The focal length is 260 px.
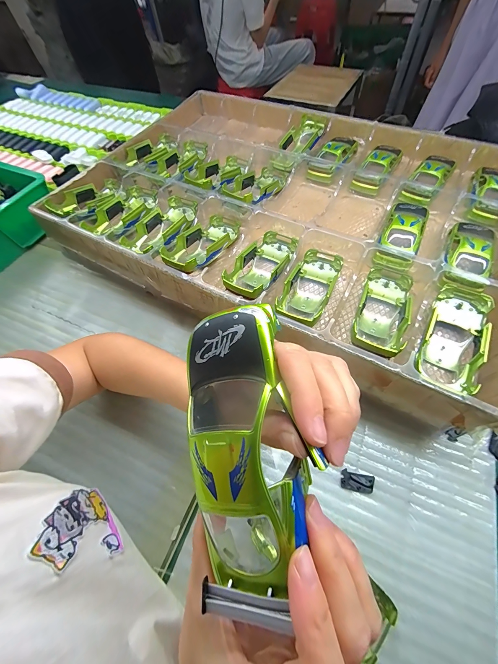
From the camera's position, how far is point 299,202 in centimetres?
43.3

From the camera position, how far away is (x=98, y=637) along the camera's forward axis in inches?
6.80

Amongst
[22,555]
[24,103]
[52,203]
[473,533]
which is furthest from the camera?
[24,103]

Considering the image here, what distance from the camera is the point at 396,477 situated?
27.9 cm

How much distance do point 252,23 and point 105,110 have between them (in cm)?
120.7

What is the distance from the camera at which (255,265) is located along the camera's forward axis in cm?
37.0

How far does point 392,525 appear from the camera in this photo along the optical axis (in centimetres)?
26.1

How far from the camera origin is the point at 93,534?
0.208 meters

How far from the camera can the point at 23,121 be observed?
0.739 m

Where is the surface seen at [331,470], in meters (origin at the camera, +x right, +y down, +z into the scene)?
(0.091, 0.150, 0.287)

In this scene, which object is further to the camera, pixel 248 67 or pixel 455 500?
pixel 248 67

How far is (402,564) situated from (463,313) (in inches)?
10.40

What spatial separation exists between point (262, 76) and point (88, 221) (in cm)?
179.7

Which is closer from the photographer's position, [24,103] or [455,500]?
[455,500]

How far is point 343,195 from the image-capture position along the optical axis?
42.7 centimetres

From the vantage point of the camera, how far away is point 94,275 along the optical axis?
459 mm

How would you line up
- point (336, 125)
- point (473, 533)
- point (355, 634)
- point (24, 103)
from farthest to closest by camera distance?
point (24, 103) > point (336, 125) > point (473, 533) > point (355, 634)

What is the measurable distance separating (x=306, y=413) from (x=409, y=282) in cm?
28.9

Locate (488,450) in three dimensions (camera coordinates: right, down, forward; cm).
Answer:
(26.5, 13.0, 28.5)

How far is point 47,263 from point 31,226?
7.8cm

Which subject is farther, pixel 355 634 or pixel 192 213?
pixel 192 213

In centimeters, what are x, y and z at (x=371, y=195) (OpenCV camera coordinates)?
(20.6, -22.9, 42.1)

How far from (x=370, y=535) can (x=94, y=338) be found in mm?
356
